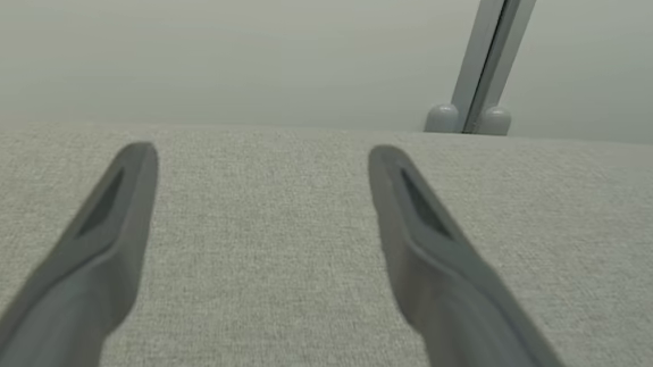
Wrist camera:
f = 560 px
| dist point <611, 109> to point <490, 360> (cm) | 78.8 |
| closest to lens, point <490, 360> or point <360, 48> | point <490, 360> |
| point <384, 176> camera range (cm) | 9.7 |
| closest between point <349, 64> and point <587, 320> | point <587, 320> |
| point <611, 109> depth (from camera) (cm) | 76.0 |
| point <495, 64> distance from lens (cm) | 70.3 |
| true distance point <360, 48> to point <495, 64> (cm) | 17.6 |
